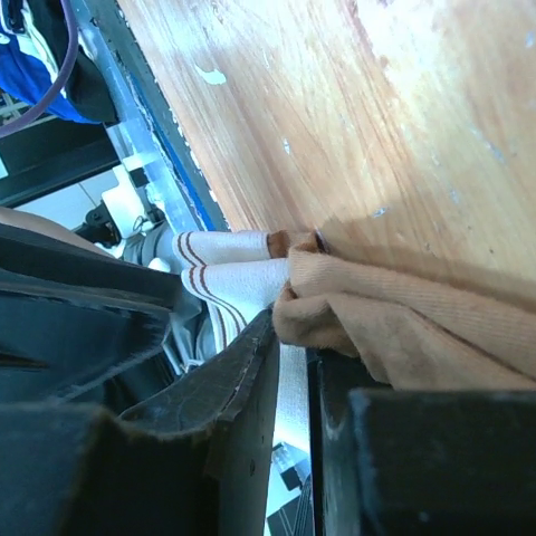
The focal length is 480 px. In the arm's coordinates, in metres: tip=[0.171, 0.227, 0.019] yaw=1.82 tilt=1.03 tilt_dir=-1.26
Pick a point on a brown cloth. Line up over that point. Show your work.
Brown cloth: at (436, 337)
Going straight down, the gripper lands at: (324, 305)
Error right in the image ≈ 0.047 m
Error up in the image ≈ 0.062 m, ignoring height (the point only appears below the landing spot because of the viewpoint)
Image right, in the arm's axes = (cos(yaw), sin(yaw)) = (cos(1.82), sin(1.82)) = (-0.247, 0.969)
Image up, in the arm's axes = (-sin(yaw), cos(yaw)) = (-0.969, -0.247)
Move = error right * image right + error up * image up = 0.047 * (-0.247, 0.969) + 0.062 * (-0.969, -0.247) = (-0.072, 0.030) m
New position = tip + move = (0.171, 0.227) + (-0.072, 0.030) = (0.099, 0.257) m
Distance to move = sqrt((-0.072)^2 + 0.030^2) = 0.078 m
Lined up to begin with (within 0.02 m)? 0.078 >= 0.02, so no
